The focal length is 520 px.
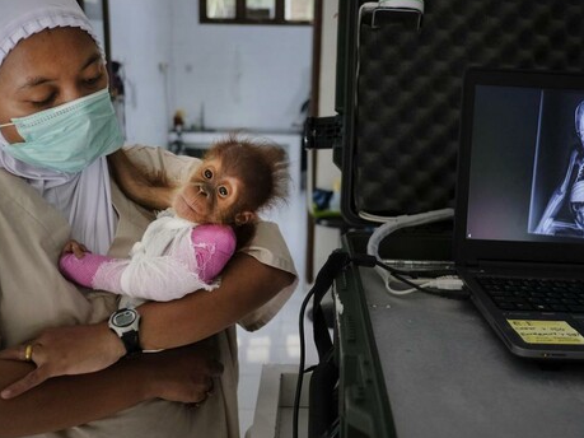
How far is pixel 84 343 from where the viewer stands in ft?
2.33

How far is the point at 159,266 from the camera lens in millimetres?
779

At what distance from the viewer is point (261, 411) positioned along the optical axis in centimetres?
82

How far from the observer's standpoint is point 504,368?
50 centimetres

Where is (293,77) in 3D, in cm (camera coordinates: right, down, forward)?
(2, -173, 629)

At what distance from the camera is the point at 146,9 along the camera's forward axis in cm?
505

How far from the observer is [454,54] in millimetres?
827

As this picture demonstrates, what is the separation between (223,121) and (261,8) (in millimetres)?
1431

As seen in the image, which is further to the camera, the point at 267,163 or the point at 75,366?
the point at 267,163

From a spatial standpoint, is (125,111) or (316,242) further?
(125,111)

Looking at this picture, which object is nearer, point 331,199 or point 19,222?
point 19,222

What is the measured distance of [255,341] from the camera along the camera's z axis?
8.91ft

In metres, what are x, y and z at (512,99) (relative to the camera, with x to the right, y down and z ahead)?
(0.30, -0.16, 0.70)

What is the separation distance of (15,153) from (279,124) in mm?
5744

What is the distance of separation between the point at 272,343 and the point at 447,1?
7.06ft

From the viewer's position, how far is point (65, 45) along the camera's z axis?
75 centimetres

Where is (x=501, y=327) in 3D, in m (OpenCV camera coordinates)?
(0.22, 0.11, 0.53)

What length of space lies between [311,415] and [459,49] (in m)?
0.61

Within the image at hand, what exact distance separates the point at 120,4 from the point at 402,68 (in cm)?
400

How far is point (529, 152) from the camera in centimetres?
70

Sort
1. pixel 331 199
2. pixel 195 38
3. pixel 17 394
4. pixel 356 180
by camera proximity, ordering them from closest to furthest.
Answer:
pixel 17 394 < pixel 356 180 < pixel 331 199 < pixel 195 38

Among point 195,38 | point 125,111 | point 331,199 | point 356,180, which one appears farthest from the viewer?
point 195,38

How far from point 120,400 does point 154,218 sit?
31 cm
